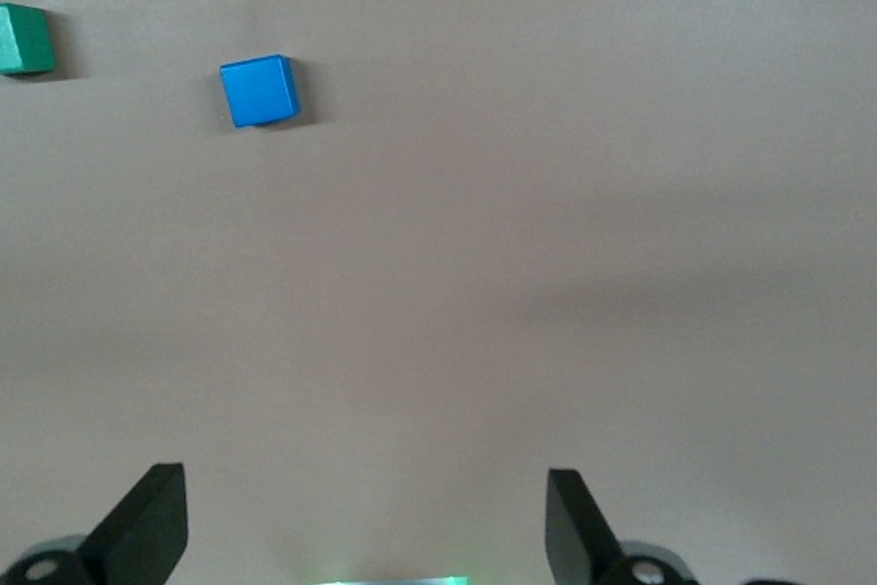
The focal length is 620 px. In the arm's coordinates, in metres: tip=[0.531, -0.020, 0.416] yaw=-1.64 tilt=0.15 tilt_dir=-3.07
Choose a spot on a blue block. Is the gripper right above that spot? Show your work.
Blue block: pixel (259, 85)
Spot straight below the gripper: (386, 205)
Gap right in the picture: about -0.098 m
Gap up in the picture: about 0.109 m
Picture right, in the arm's axes = (cos(yaw), sin(yaw)) = (cos(-1.64), sin(-1.64)) = (-0.069, -0.998)
Picture up, in the arm's axes = (-sin(yaw), cos(yaw)) = (0.998, -0.069)
Move = gap right * picture right + gap up * picture up = -0.098 * (-0.069, -0.998) + 0.109 * (0.998, -0.069) = (0.116, 0.090) m
Goal = tip + move = (0.531, -0.020) + (0.116, 0.090) = (0.647, 0.070) m
Distance to move = sqrt(0.116^2 + 0.090^2) = 0.147 m
Lined up (within 0.02 m)? 0.147 >= 0.02, so no
